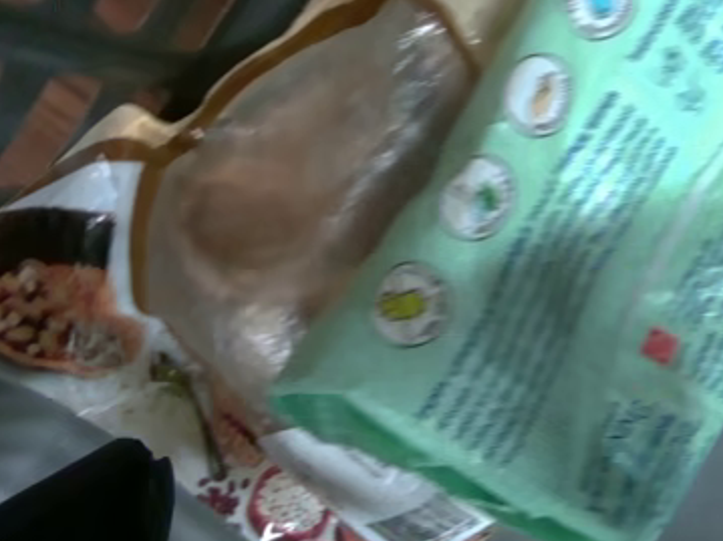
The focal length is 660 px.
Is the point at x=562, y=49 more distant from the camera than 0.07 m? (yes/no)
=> Yes
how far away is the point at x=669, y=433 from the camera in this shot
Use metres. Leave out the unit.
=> 0.107
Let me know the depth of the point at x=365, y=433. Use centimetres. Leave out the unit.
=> 10.4
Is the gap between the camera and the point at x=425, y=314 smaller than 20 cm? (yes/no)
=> Yes
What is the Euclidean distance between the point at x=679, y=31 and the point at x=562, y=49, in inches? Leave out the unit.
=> 0.8
